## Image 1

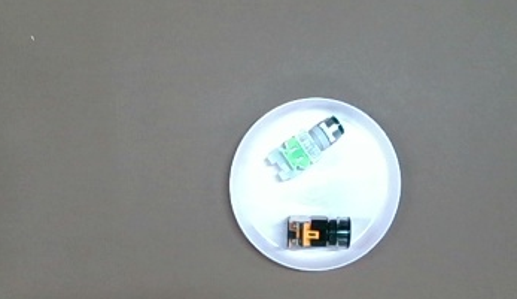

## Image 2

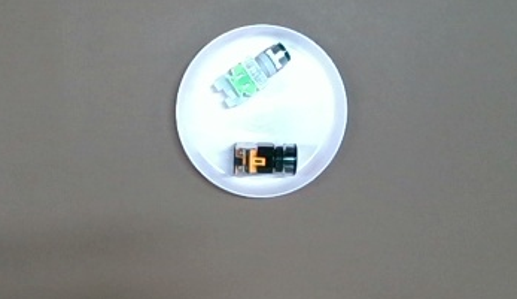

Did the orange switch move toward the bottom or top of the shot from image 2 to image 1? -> bottom
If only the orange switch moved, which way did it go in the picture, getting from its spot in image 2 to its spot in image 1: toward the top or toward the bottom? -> toward the bottom
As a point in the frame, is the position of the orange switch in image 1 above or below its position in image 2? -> below
